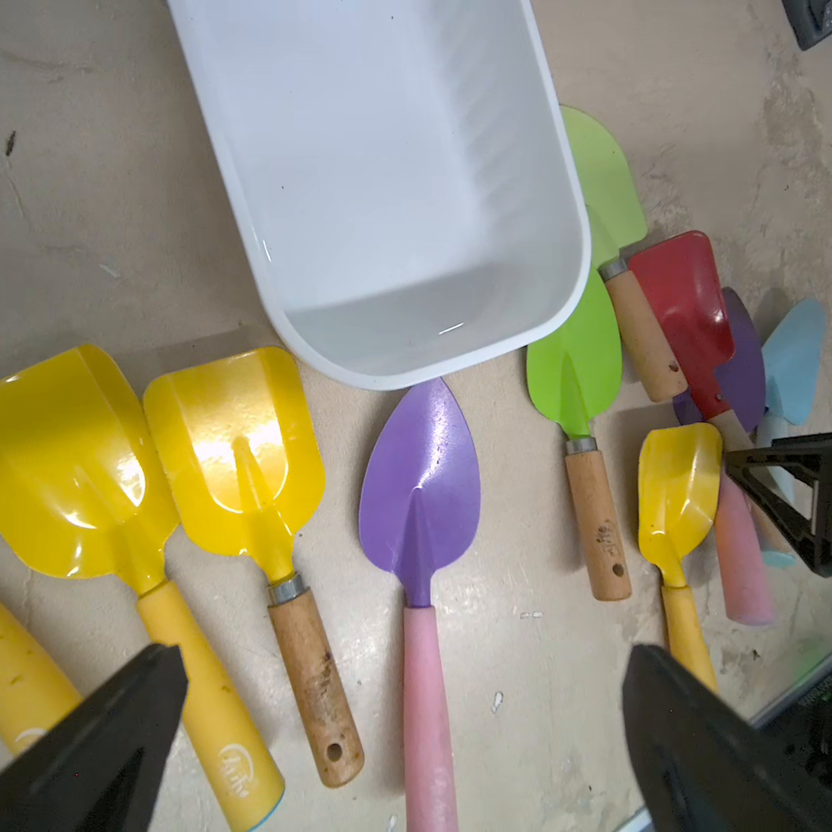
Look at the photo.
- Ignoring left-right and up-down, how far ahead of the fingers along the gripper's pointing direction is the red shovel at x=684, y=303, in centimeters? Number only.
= 25.5
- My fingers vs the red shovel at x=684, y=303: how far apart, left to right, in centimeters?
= 19.4 right
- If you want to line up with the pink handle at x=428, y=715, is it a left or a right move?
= right
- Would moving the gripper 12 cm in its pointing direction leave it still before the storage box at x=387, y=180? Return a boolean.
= true
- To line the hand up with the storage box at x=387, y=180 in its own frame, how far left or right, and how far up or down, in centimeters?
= 1.0 left and 7.5 up
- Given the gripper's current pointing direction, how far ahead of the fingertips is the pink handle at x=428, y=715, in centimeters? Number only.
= 8.1
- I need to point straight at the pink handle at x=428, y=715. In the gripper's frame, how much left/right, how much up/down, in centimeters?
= 1.2 right and 14.9 down
